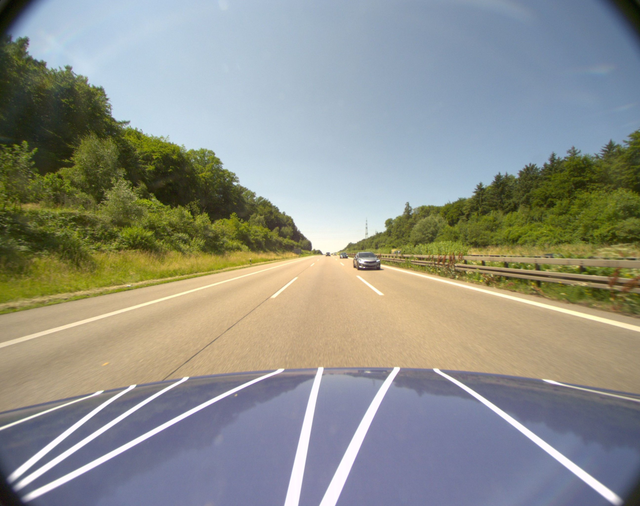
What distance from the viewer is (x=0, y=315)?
6.57m

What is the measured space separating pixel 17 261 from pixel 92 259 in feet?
9.98

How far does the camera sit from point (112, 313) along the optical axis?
664 cm

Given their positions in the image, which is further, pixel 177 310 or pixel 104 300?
pixel 104 300

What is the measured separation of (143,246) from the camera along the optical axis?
1796 centimetres

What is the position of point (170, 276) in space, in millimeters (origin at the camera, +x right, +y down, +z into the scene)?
(-11070, 1516, 16501)

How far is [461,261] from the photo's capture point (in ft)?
37.6

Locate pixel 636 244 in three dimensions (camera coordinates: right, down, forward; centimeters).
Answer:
(3569, -128, 2544)

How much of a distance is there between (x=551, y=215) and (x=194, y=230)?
5896 cm

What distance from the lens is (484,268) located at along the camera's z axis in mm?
10297

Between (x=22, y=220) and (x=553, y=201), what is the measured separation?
249ft

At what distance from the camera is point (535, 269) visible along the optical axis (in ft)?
28.3

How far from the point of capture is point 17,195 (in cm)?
1186

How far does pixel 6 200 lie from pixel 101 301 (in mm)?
10281

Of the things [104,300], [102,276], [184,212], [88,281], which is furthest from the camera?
[184,212]

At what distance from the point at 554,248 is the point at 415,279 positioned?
112ft

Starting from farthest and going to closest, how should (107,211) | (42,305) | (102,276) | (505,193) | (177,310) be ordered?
(505,193)
(107,211)
(102,276)
(42,305)
(177,310)

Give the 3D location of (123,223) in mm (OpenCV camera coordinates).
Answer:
(-17063, -2713, 19374)

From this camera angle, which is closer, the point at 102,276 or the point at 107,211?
the point at 102,276

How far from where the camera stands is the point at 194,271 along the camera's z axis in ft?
63.5

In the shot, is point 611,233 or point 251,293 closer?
point 251,293

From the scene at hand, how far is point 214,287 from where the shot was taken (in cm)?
1108

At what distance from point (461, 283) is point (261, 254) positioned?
127 feet
